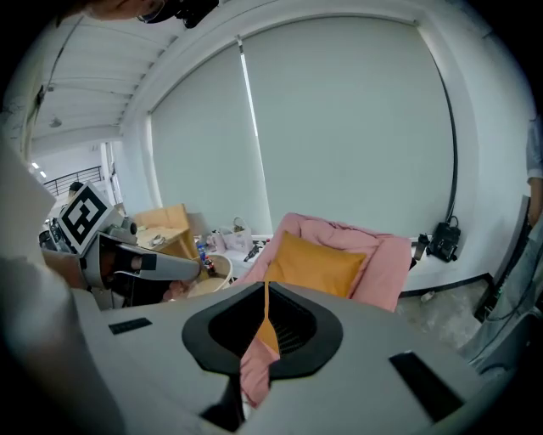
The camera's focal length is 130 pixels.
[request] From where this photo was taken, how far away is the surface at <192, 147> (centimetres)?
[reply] 117.6 cm
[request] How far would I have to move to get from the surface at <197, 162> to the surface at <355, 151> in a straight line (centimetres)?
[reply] 147.2 cm
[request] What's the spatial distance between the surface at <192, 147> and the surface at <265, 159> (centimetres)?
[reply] 89.9 cm
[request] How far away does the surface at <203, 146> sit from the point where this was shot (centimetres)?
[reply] 113.3 cm
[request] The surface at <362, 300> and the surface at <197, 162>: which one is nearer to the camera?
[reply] the surface at <362, 300>
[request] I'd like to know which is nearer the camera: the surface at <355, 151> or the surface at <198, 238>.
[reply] the surface at <355, 151>
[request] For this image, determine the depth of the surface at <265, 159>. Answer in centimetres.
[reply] 96.8 cm
